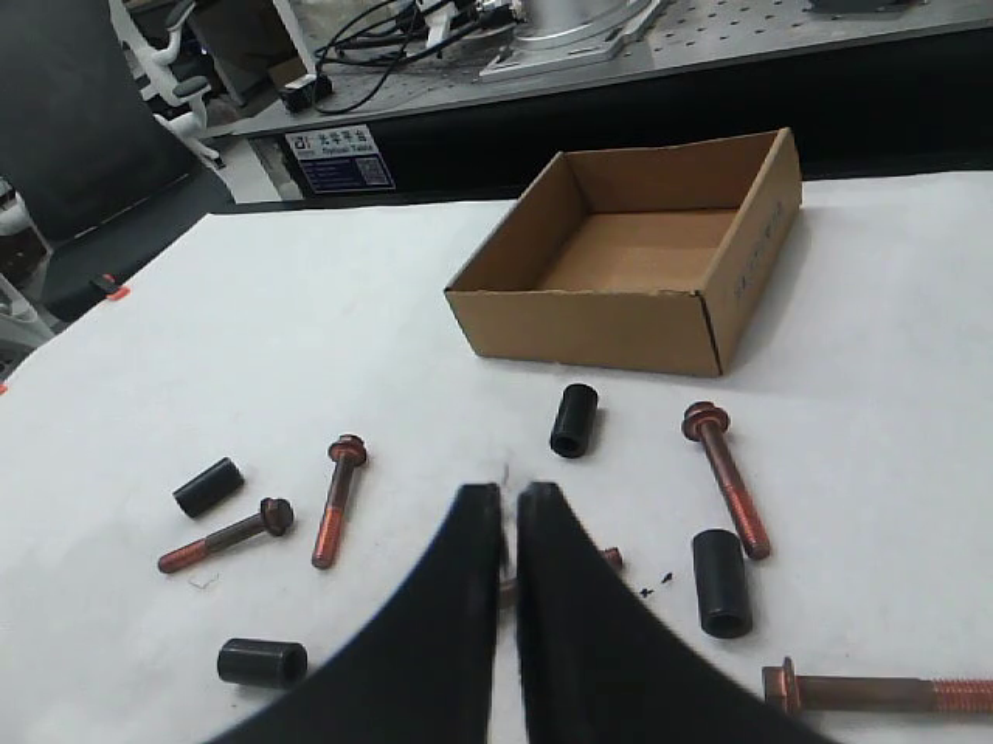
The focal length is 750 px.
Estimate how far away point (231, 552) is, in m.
0.381
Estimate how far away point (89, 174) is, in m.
1.836
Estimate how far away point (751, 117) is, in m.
0.520
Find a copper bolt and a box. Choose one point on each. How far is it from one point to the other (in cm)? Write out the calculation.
Copper bolt: at (349, 456), depth: about 39.5 cm
Box: at (629, 262), depth: about 46.4 cm
Difference across the image: about 19.1 cm
Depth difference = 46.4 - 39.5 = 6.9 cm
Distance = sqrt(difference across the image^2 + depth difference^2) = sqrt(19.1^2 + 6.9^2) = 20.3 cm
